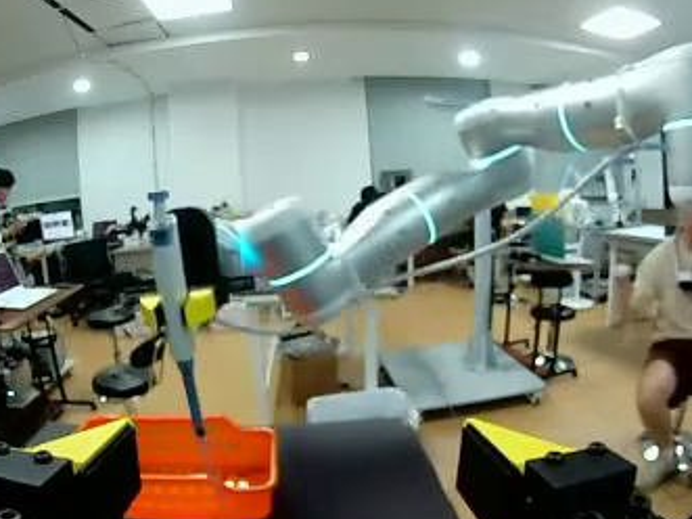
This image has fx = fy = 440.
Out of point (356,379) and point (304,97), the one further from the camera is point (304,97).
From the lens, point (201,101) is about 15.9 feet away.
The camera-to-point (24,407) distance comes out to 6.4 feet.
